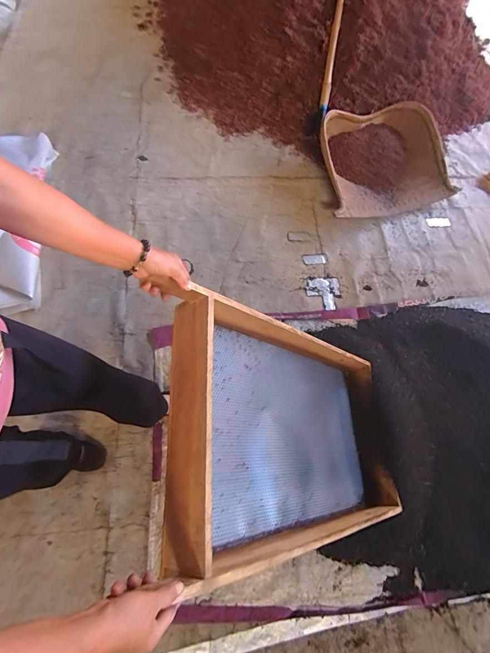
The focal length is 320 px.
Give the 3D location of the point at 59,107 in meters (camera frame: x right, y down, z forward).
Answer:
(-0.985, -1.163, 1.685)

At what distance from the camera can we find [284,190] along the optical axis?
160.4cm

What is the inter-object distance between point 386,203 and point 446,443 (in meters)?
1.111

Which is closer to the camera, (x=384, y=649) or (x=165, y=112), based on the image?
(x=384, y=649)

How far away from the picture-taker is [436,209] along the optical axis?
1.587m

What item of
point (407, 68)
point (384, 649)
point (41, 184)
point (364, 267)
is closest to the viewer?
point (41, 184)

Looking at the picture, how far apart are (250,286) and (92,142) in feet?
3.613

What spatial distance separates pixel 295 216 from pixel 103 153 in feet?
3.254

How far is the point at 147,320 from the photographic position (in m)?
1.294

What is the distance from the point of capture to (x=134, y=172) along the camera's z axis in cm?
156.2

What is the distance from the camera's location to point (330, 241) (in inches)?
59.30

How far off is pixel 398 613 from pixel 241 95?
89.98 inches

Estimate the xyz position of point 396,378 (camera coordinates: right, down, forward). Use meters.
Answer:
(0.551, 0.188, 1.169)

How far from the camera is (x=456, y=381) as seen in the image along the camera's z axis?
122.1cm

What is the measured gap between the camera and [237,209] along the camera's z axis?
153.8cm

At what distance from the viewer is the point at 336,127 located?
155.2cm

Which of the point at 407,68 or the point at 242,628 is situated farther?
the point at 407,68

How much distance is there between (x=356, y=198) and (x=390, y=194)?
18.0cm

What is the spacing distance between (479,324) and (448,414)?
1.365 feet

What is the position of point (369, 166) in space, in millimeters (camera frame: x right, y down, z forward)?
(621, -804, 1609)

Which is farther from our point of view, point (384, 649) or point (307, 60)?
point (307, 60)

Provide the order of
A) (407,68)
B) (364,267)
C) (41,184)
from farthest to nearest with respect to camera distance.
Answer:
(407,68), (364,267), (41,184)

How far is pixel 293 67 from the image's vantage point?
5.261 feet
